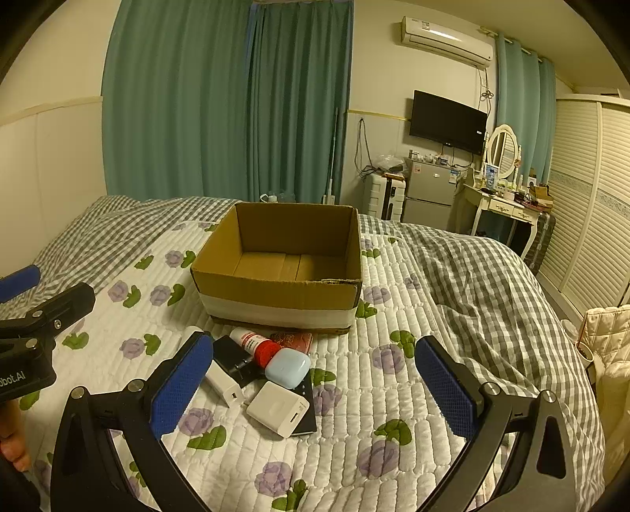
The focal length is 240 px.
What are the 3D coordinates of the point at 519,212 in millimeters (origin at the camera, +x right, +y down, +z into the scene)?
(1708, -436, 1453)

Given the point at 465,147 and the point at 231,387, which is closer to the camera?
the point at 231,387

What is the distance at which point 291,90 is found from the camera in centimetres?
179.8

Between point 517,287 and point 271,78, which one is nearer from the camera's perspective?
point 517,287

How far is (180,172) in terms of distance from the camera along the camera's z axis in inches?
48.35

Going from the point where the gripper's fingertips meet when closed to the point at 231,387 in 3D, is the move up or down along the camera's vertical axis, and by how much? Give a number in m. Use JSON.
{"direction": "down", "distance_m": 0.099}

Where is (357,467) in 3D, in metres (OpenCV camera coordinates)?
(0.040, 0.190, 0.166)

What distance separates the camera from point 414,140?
179.4 centimetres

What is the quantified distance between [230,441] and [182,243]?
406 millimetres

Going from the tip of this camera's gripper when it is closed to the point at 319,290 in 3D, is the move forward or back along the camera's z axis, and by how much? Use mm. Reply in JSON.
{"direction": "forward", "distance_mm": 148}

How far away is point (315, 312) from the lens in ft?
0.993

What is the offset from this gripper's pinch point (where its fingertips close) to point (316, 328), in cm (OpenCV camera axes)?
(0.1, 5.1, 19.8)

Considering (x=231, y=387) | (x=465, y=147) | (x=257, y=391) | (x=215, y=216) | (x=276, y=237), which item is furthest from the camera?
(x=465, y=147)

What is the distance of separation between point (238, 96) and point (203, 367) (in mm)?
2275

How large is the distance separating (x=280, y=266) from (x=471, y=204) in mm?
1996

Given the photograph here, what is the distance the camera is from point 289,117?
192.8 cm

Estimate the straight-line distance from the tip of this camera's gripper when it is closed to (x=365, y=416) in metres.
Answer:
0.167

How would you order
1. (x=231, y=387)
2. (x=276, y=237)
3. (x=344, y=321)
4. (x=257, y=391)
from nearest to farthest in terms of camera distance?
(x=231, y=387) < (x=257, y=391) < (x=344, y=321) < (x=276, y=237)

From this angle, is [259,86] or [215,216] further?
[259,86]

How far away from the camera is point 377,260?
465mm

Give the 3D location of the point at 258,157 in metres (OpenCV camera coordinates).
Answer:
(-0.543, -1.033, 2.136)

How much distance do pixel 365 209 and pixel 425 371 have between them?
74.52 inches

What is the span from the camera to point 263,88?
1.805m

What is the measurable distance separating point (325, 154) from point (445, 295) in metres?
2.035

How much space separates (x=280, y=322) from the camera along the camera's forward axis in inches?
12.59

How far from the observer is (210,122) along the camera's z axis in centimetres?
139.3

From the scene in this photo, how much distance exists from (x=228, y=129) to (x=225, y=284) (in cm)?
187.6
